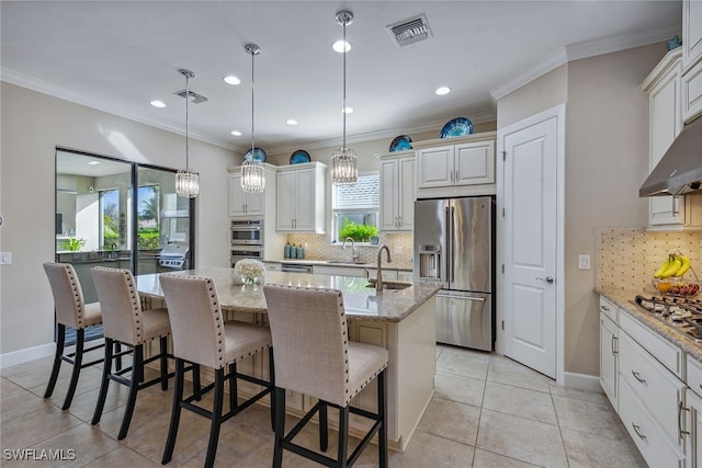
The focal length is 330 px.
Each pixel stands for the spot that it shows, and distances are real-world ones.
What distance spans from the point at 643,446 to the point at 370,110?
152 inches

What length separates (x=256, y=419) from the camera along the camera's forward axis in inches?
93.6

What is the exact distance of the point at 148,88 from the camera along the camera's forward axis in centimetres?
351

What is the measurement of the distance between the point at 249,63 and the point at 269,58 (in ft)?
0.71

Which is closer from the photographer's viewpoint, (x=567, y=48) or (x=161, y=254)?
(x=567, y=48)

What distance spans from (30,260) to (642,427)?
524 centimetres

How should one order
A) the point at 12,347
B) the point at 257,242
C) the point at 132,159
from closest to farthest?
the point at 12,347 → the point at 132,159 → the point at 257,242

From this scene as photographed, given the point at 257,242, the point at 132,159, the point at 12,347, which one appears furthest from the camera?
the point at 257,242

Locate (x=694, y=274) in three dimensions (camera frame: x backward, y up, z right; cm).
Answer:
(-241, -30, 253)

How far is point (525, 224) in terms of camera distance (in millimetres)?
3264

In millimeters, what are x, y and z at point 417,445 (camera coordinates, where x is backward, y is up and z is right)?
(-2088, -1349, 423)

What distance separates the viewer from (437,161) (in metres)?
4.04

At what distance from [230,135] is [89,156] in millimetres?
1883

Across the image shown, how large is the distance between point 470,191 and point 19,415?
14.7ft

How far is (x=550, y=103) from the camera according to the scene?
3.03 metres

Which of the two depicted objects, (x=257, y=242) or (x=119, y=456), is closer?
(x=119, y=456)

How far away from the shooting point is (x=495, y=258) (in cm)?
366

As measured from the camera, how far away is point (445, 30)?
2529mm

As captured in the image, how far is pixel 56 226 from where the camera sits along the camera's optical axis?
3.62 metres

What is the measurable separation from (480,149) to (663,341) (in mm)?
2645

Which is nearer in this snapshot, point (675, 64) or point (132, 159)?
point (675, 64)

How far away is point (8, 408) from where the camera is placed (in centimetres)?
249

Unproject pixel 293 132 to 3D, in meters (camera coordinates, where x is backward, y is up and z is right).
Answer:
(-5.04, 1.57, -0.89)
